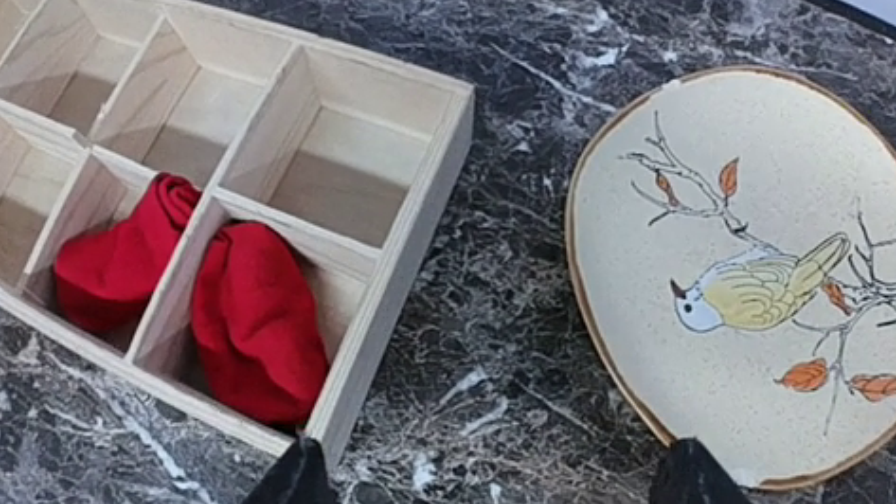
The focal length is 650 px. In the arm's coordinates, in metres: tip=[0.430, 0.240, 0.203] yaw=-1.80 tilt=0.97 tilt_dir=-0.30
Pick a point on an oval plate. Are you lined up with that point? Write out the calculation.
Oval plate: pixel (758, 251)
Where the gripper would land if lowered straight down: (454, 480)
Error right in the picture ≈ 0.139 m
Error up in the picture ≈ 0.098 m
Picture right, in the arm's axes = (cos(yaw), sin(yaw)) = (cos(-1.80), sin(-1.80)) = (-0.227, -0.974)
Picture up, in the arm's axes = (-sin(yaw), cos(yaw)) = (0.974, -0.227)
Move = error right · picture right + error up · picture up = 0.139 · (-0.227, -0.974) + 0.098 · (0.974, -0.227) = (0.064, -0.158) m
New position = tip + move = (0.430, 0.240) + (0.064, -0.158) = (0.494, 0.082) m
Length of the move = √(0.064² + (-0.158)²) = 0.170 m
Lined up (within 0.02 m)? 0.170 ≥ 0.02, so no
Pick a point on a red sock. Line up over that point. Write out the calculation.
Red sock: pixel (262, 351)
Where the gripper would land if lowered straight down: (454, 480)
Error right in the picture ≈ -0.075 m
Error up in the picture ≈ 0.046 m
Picture right, in the arm's axes = (cos(yaw), sin(yaw)) = (cos(-1.80), sin(-1.80)) = (-0.227, -0.974)
Picture up, in the arm's axes = (-sin(yaw), cos(yaw)) = (0.974, -0.227)
Move = error right · picture right + error up · picture up = -0.075 · (-0.227, -0.974) + 0.046 · (0.974, -0.227) = (0.062, 0.063) m
New position = tip + move = (0.430, 0.240) + (0.062, 0.063) = (0.492, 0.303) m
Length of the move = √(0.062² + 0.063²) = 0.088 m
Lined up before moving (within 0.02 m)? 0.088 ≥ 0.02, so no
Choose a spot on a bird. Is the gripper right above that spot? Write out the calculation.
Bird: pixel (749, 292)
Where the gripper would land if lowered straight down: (454, 480)
Error right in the picture ≈ 0.132 m
Error up in the picture ≈ 0.078 m
Picture right, in the arm's axes = (cos(yaw), sin(yaw)) = (cos(-1.80), sin(-1.80)) = (-0.227, -0.974)
Picture up, in the arm's axes = (-sin(yaw), cos(yaw)) = (0.974, -0.227)
Move = error right · picture right + error up · picture up = 0.132 · (-0.227, -0.974) + 0.078 · (0.974, -0.227) = (0.046, -0.146) m
New position = tip + move = (0.430, 0.240) + (0.046, -0.146) = (0.476, 0.094) m
Length of the move = √(0.046² + (-0.146)²) = 0.153 m
Lined up (within 0.02 m)? 0.153 ≥ 0.02, so no
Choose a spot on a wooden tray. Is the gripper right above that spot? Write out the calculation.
Wooden tray: pixel (59, 86)
Where the gripper would land if lowered straight down: (454, 480)
Error right in the picture ≈ -0.223 m
Error up in the picture ≈ 0.187 m
Picture right, in the arm's axes = (cos(yaw), sin(yaw)) = (cos(-1.80), sin(-1.80)) = (-0.227, -0.974)
Picture up, in the arm's axes = (-sin(yaw), cos(yaw)) = (0.974, -0.227)
Move = error right · picture right + error up · picture up = -0.223 · (-0.227, -0.974) + 0.187 · (0.974, -0.227) = (0.233, 0.175) m
New position = tip + move = (0.430, 0.240) + (0.233, 0.175) = (0.663, 0.415) m
Length of the move = √(0.233² + 0.175²) = 0.291 m
Lined up (within 0.02 m)? 0.291 ≥ 0.02, so no
